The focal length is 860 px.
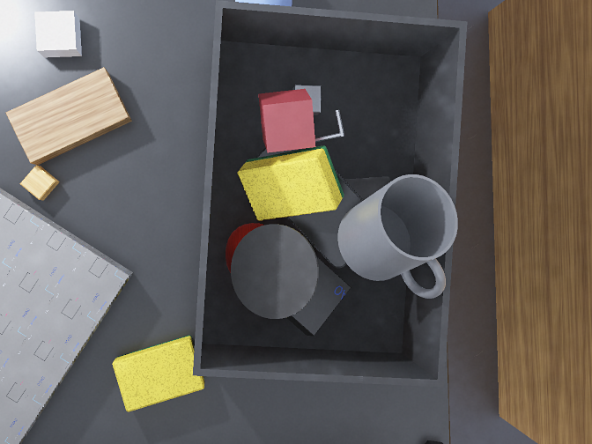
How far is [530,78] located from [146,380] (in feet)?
3.45

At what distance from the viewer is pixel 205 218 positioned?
2.833 ft

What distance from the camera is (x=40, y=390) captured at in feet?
3.17

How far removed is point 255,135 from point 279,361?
27.7 centimetres

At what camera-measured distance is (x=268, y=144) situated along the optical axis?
89.6cm

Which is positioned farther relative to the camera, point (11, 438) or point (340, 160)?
point (340, 160)

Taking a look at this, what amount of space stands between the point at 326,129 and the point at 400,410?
0.36 m

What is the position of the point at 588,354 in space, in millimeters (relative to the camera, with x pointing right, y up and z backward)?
(501, -227, -1466)

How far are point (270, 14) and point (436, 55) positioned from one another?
21.1 centimetres

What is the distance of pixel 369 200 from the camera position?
2.853ft

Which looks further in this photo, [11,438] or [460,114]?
[11,438]

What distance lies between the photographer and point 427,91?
3.304ft

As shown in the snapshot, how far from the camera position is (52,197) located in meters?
1.01

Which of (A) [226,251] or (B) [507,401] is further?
(B) [507,401]

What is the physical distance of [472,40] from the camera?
75.78 inches

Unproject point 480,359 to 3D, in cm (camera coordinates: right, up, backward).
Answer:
(41.7, -31.1, -193.6)

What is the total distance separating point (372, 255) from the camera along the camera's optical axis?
0.87 metres
